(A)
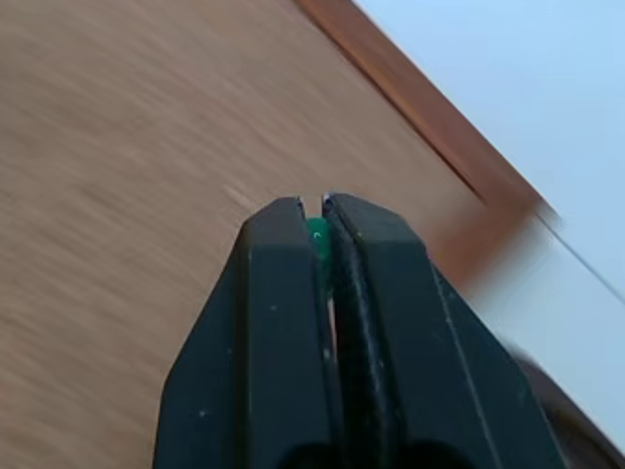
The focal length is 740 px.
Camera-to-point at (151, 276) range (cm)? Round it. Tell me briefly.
It's about 17 cm away.
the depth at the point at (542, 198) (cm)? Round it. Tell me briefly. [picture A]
It's about 23 cm away.
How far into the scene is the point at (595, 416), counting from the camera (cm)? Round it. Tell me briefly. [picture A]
About 21 cm.
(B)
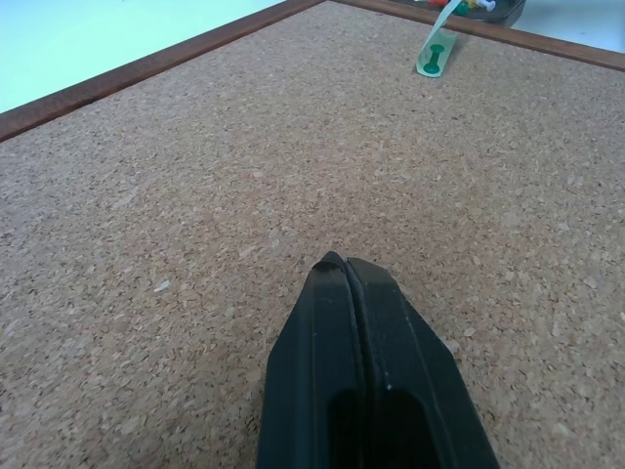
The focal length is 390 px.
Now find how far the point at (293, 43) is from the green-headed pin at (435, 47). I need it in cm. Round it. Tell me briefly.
About 8 cm, straight-line.
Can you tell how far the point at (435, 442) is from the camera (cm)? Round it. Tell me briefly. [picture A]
The point at (435, 442) sits about 6 cm away.
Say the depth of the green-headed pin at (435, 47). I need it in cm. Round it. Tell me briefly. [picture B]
It's about 20 cm away.
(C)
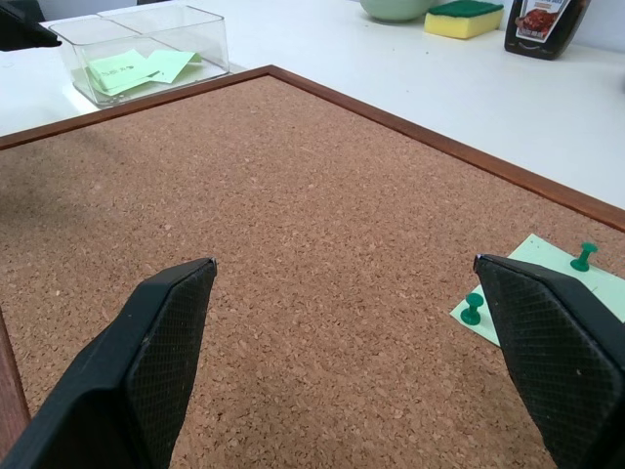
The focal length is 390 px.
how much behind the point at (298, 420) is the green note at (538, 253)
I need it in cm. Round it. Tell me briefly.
6 cm more distance.
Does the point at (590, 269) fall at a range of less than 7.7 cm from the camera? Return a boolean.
false
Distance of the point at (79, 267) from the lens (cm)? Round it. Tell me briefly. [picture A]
The depth is 16 cm.
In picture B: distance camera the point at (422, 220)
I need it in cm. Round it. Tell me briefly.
Maybe 13 cm.
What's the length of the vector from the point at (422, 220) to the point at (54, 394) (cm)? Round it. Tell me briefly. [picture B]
About 11 cm apart.
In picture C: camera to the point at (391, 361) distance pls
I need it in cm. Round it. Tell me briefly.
The camera is 15 cm from the point at (391, 361).
